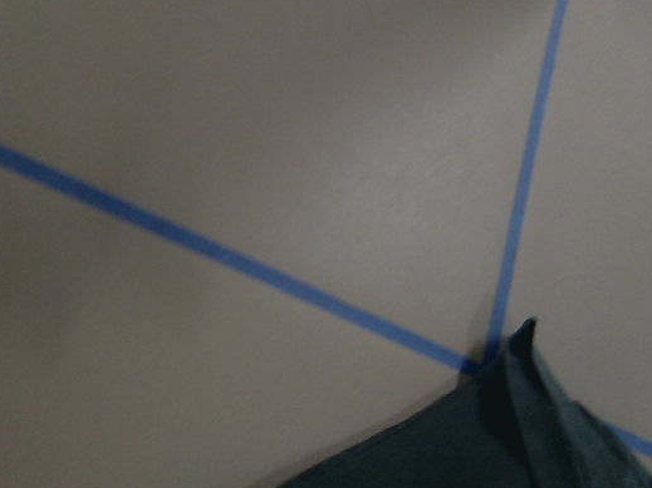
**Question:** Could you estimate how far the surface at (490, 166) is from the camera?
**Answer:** The camera's distance to the surface at (490, 166) comes out to 38.3 centimeters.

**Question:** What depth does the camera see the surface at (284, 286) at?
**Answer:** Looking through the camera, the surface at (284, 286) is about 30.5 centimeters away.

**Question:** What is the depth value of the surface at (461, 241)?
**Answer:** From the viewpoint of this photo, the surface at (461, 241) is 35.7 centimeters away.

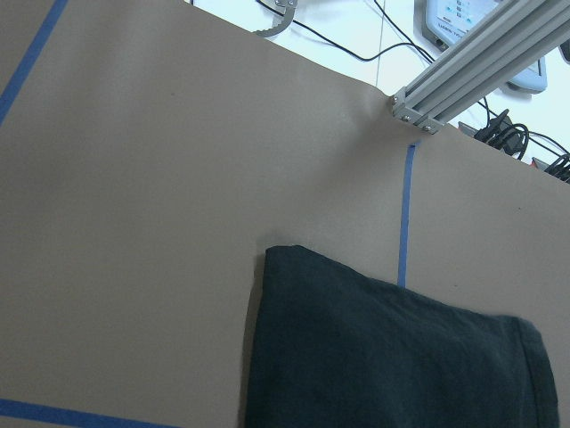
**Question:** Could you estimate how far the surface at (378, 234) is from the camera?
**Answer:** The camera's distance to the surface at (378, 234) comes out to 44.6 centimeters.

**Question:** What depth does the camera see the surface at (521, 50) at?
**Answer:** Looking through the camera, the surface at (521, 50) is about 38.7 centimeters away.

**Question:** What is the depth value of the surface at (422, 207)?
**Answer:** From the viewpoint of this photo, the surface at (422, 207) is 48.3 centimeters away.

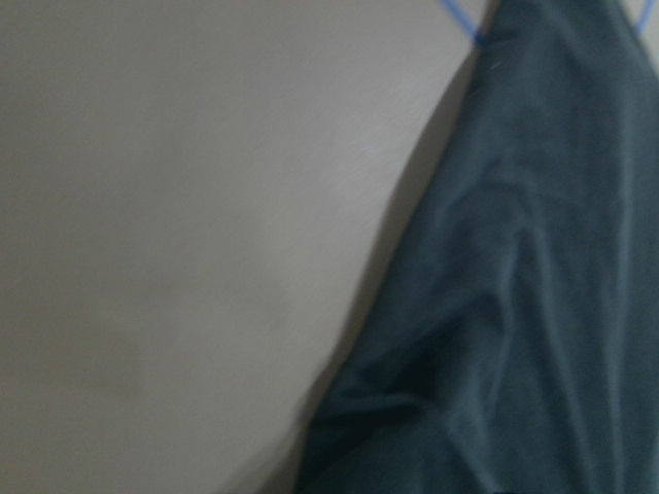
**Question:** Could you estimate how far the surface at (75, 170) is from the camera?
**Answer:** The camera's distance to the surface at (75, 170) comes out to 18.8 centimeters.

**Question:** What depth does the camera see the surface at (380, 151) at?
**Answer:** Looking through the camera, the surface at (380, 151) is about 26.3 centimeters away.

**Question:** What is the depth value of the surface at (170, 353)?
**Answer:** From the viewpoint of this photo, the surface at (170, 353) is 20.2 centimeters away.

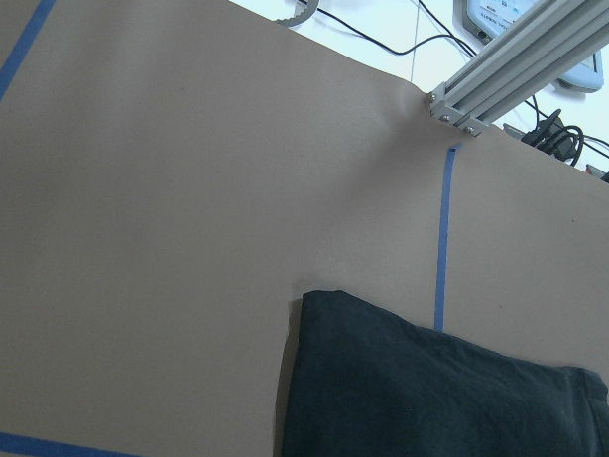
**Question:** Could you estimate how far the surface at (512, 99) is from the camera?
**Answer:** The camera's distance to the surface at (512, 99) comes out to 45.8 centimeters.

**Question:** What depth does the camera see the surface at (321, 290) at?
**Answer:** Looking through the camera, the surface at (321, 290) is about 38.5 centimeters away.

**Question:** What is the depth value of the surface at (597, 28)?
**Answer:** From the viewpoint of this photo, the surface at (597, 28) is 37.0 centimeters away.

